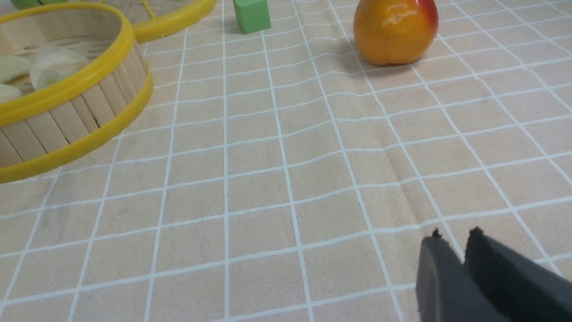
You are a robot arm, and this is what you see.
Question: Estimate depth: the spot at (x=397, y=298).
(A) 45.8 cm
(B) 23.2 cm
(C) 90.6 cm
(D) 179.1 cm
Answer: B

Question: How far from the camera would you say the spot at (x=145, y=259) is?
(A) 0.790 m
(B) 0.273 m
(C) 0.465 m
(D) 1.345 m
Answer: B

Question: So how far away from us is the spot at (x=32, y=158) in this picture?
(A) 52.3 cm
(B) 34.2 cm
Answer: B

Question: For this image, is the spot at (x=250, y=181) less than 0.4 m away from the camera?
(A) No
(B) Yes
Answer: B

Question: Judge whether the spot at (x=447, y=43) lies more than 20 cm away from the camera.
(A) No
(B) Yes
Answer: B

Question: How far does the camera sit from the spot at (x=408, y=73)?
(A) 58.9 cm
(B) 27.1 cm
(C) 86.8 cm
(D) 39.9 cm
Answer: D

